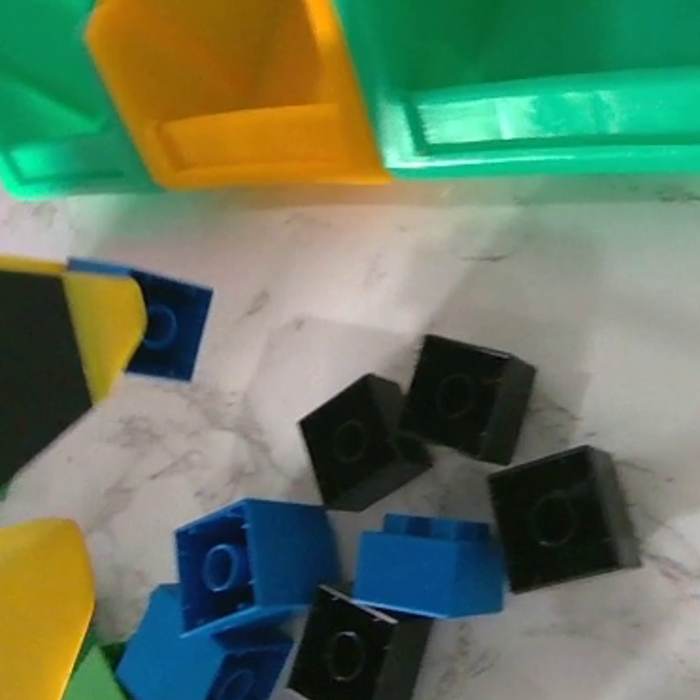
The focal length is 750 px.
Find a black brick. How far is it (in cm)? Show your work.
Location: (561, 517)
Edges: (498, 531), (625, 502)
Size in pixels = sqrt((625 - 498)^2 + (531 - 502)^2) = 130 px
True size ≈ 3.5 cm
Depth = focal length * true size / size in pixels = 750 * 3.5 / 130 = 20.2 cm
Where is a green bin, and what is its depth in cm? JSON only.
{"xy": [563, 10], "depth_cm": 27.0}
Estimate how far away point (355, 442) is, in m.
0.235
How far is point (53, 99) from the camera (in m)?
0.383
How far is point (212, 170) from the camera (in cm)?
29.1
